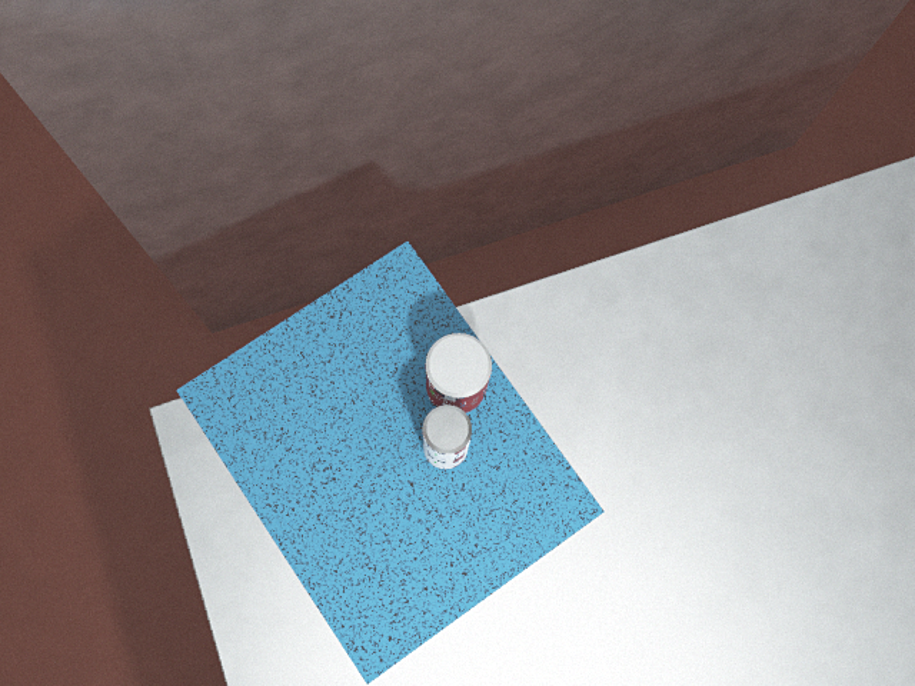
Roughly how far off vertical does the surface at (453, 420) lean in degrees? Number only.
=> 90
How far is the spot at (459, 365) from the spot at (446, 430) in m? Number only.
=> 0.083
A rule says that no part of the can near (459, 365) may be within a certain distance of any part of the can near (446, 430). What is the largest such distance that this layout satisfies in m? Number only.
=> 0.014
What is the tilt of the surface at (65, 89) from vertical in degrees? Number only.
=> 0
